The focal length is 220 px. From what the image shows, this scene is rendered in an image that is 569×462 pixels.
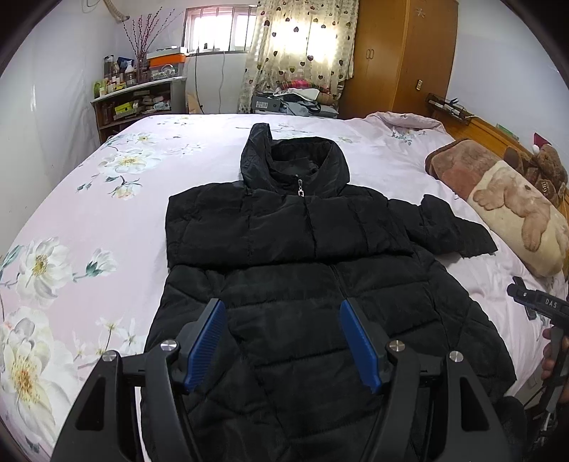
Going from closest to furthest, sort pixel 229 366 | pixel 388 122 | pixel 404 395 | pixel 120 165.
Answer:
pixel 404 395
pixel 229 366
pixel 120 165
pixel 388 122

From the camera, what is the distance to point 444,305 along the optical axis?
10.03 inches

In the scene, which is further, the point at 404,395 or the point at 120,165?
the point at 120,165

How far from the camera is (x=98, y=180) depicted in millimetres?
392

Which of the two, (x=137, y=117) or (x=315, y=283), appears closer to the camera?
(x=315, y=283)

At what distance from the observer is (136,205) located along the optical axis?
1.209 ft

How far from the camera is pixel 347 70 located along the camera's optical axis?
1411 millimetres

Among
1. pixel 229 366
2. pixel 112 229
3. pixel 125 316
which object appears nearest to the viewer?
pixel 229 366

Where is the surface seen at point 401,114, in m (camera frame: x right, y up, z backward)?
(0.696, 0.746, -0.959)

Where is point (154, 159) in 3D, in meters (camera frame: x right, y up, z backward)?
(-0.360, 0.242, -0.516)

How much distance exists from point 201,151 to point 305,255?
0.489m

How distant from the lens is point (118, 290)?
0.797ft

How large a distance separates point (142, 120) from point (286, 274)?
1073 mm

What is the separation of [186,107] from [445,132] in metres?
1.949

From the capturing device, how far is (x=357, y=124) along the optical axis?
3.656 ft

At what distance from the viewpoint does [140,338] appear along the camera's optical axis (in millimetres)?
208

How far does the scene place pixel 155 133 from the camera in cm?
67.3

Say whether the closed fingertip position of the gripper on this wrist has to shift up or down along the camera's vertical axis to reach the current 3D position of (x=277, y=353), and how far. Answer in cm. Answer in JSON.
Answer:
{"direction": "down", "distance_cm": 7.2}

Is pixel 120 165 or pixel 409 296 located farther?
pixel 120 165

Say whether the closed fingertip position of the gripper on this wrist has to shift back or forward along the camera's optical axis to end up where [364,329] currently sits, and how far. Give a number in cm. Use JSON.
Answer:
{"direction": "back", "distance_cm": 4.4}

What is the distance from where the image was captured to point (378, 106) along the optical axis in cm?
126.5

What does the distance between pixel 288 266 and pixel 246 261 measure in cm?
5.6

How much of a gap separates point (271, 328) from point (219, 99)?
80.32 inches

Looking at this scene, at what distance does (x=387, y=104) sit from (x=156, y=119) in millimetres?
1449

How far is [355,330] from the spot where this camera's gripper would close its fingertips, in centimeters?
5.3

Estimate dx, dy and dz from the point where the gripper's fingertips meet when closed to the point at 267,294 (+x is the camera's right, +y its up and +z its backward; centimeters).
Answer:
(-1.5, -2.3, -11.9)

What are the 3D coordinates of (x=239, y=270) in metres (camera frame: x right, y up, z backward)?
(-0.052, -0.034, -0.275)
